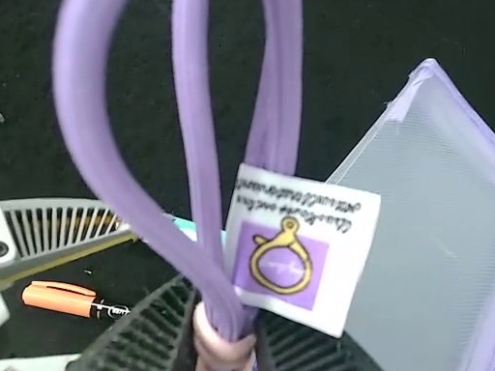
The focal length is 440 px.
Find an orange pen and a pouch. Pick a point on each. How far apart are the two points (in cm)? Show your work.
Orange pen: at (59, 297), depth: about 25.8 cm
Pouch: at (431, 249), depth: about 27.4 cm
Offset in the image plane: about 22.6 cm
Depth offset = 27.4 - 25.8 = 1.6 cm
Total distance = sqrt(offset in the image plane^2 + depth offset^2) = sqrt(22.6^2 + 1.6^2) = 22.7 cm
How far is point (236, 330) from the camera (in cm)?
10.3
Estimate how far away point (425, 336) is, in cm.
26.0
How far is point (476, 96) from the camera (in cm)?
30.4
